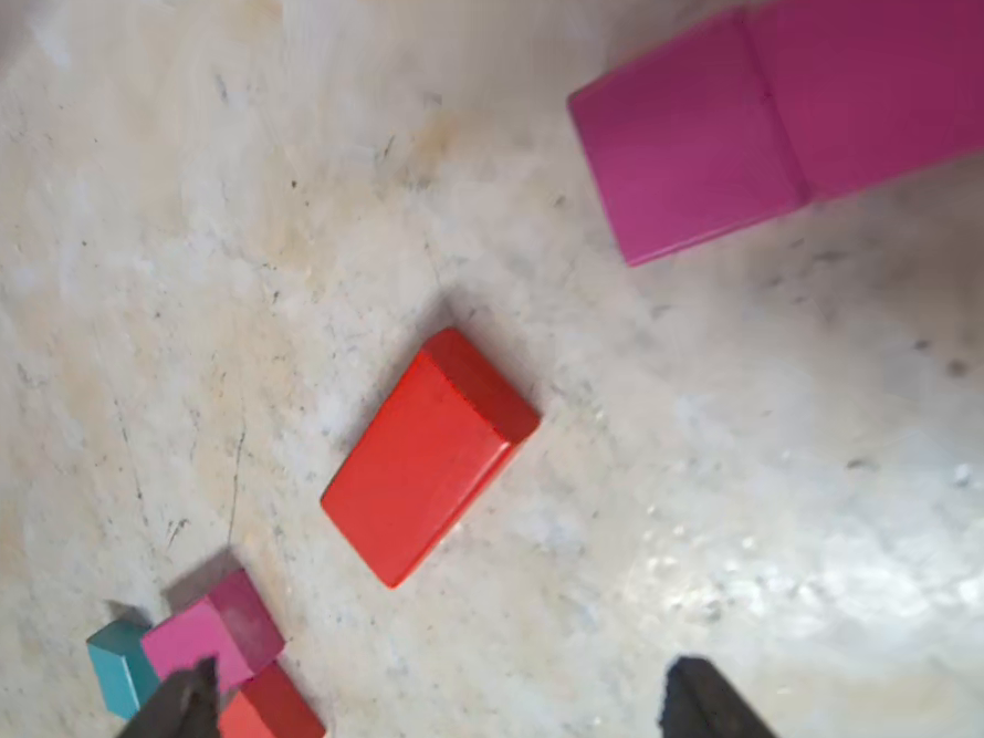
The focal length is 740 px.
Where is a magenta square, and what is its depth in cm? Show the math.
Position in the image: (678, 122)
Opposite edges: (591, 170), (773, 107)
Size in the image = √((773 − 591)² + (170 − 107)²) = 193 px
Real size ≈ 3.0 cm
Distance = focal length × real size ÷ size in the image = 740 × 3.0 ÷ 193 = 11.5 cm
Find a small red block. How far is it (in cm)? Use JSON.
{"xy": [272, 730], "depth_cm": 24.1}
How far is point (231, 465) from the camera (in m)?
0.240
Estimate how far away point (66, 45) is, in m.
0.236
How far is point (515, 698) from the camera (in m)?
0.194
